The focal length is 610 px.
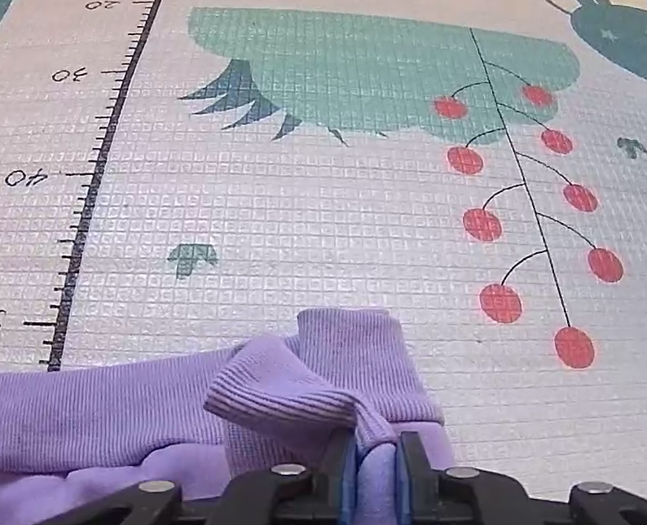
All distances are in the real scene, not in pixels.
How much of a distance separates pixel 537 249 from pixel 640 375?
0.093m

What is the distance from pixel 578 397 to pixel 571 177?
160 millimetres

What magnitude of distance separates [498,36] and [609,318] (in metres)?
0.276

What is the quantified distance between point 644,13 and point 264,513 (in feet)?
2.178

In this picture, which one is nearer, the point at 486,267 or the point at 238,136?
the point at 486,267

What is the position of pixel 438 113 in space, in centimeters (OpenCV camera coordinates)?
(7.6, -10.1, 39.5)

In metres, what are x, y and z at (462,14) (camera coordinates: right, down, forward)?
(0.117, -0.218, 0.486)

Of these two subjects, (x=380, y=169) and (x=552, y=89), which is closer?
(x=380, y=169)

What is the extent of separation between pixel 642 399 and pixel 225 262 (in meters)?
0.229

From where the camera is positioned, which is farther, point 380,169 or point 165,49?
point 165,49

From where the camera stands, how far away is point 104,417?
23.6cm

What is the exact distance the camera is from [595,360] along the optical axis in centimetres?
29.0

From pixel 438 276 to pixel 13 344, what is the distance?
22.1 centimetres

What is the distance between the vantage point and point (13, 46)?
1.364 ft

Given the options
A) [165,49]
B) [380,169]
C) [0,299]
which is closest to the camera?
[0,299]

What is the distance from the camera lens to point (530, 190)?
36.0cm

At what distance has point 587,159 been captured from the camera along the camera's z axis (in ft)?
1.270

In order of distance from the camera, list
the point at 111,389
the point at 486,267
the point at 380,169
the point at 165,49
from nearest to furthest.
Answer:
the point at 111,389, the point at 486,267, the point at 380,169, the point at 165,49

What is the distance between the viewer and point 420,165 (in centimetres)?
36.3

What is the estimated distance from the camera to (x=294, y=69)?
1.350 ft

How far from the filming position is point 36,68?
39.8cm

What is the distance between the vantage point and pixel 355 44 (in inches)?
17.22

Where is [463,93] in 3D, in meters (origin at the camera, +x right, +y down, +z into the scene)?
(0.098, -0.123, 0.414)
